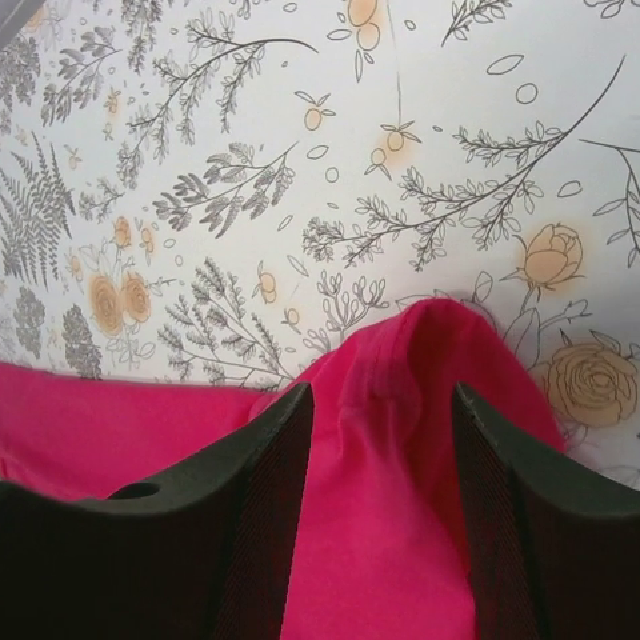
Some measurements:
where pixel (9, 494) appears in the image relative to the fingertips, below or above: below
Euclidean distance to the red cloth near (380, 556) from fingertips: 80 millimeters
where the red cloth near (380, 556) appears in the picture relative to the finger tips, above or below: below
